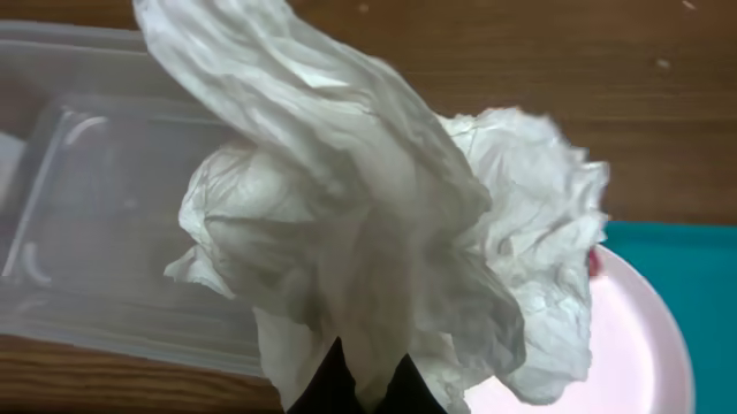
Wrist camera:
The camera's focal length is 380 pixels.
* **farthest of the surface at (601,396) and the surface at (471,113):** The surface at (471,113)
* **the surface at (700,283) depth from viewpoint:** 28 centimetres
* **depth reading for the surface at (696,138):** 31 centimetres
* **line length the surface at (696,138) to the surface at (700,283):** 12 centimetres
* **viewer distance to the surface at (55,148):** 33 centimetres
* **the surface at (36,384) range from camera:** 29 centimetres
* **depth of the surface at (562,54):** 33 centimetres
